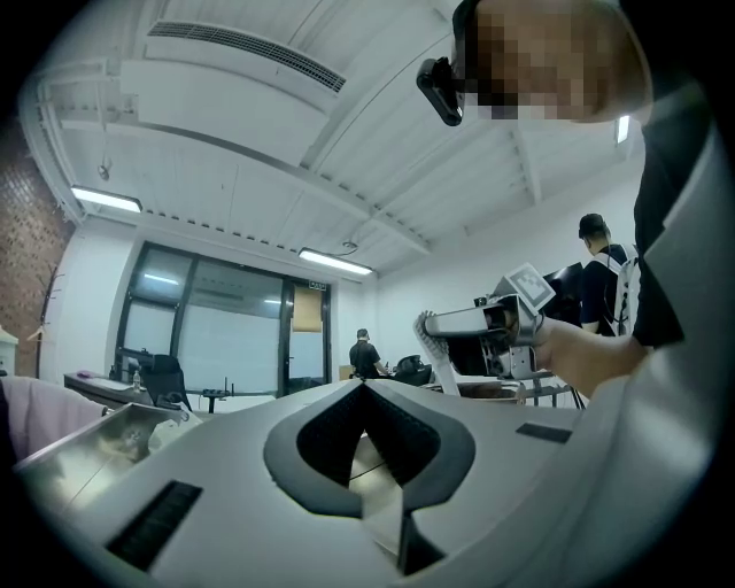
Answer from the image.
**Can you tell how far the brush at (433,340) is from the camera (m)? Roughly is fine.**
0.2 m

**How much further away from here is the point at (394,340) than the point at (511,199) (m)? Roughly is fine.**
1.5 m

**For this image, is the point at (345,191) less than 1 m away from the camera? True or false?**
false

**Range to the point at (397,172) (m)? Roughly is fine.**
1.7 m

